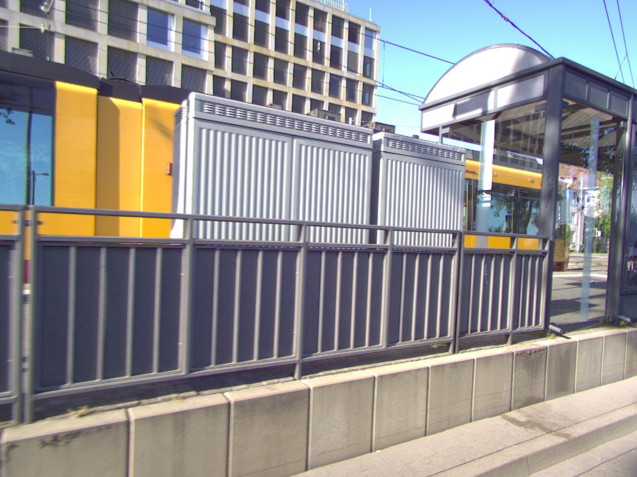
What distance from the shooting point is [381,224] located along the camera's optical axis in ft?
10.8

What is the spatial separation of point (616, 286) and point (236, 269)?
4.56 metres

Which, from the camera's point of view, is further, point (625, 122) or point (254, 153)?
point (625, 122)

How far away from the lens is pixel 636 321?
520cm

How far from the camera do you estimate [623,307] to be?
16.2 ft

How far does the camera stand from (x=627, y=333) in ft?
15.3

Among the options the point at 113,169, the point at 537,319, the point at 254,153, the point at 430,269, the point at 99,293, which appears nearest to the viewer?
the point at 99,293

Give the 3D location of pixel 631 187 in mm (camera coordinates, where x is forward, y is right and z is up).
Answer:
(4990, 3731, 582)

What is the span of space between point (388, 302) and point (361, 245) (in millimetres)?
497

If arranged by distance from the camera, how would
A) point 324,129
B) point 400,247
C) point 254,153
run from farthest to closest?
point 400,247
point 324,129
point 254,153

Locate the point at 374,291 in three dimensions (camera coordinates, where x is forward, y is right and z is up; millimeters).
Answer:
(2871, 390, -357)

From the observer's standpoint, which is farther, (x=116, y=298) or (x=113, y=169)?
(x=113, y=169)

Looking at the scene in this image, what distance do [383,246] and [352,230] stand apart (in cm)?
31

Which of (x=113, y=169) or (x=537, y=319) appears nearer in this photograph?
(x=537, y=319)

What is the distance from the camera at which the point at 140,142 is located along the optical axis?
6.28 meters

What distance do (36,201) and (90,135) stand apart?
1184 mm

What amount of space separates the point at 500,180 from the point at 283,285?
1015 centimetres

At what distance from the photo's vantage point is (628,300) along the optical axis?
497 centimetres

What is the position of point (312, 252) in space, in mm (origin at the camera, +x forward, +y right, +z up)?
(2587, -43, -84)

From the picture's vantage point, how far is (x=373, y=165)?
3.25 meters

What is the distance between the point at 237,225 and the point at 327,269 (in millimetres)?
665

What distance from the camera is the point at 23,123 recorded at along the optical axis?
7.55m

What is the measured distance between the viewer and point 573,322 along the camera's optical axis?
4516 mm
